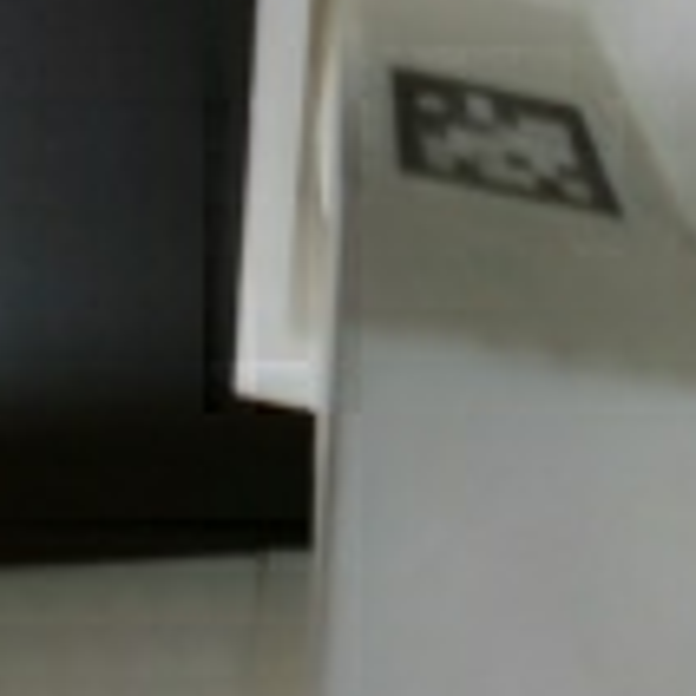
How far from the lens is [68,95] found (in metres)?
0.170

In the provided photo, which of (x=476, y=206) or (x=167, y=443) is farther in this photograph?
(x=167, y=443)

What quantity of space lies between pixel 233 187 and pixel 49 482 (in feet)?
0.155

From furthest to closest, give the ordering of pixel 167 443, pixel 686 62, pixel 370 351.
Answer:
pixel 167 443 → pixel 686 62 → pixel 370 351

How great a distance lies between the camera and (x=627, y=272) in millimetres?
80

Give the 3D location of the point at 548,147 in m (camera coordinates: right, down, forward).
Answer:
(0.019, -0.011, 0.096)

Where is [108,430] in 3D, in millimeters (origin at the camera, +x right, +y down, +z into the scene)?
(-41, 8, 188)

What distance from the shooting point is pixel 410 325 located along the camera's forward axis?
6.9cm

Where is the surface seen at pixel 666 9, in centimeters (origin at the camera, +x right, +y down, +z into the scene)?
(5.0, -3.0, 16.0)

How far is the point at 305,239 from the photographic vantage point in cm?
14.3

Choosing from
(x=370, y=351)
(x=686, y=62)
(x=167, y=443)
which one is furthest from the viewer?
(x=167, y=443)

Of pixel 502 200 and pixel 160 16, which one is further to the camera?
pixel 160 16

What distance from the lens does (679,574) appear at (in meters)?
0.072

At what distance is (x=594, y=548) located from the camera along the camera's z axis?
0.235 feet

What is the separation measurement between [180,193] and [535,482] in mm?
113

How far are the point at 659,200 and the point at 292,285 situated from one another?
0.211ft

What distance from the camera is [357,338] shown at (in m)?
0.068

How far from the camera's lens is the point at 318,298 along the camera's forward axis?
146 mm

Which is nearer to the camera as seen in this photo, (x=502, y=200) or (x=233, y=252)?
(x=502, y=200)

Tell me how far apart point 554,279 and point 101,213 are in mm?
114

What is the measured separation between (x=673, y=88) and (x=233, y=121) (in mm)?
71

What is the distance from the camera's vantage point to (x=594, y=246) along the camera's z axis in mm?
82

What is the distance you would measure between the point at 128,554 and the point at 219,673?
2.6 cm
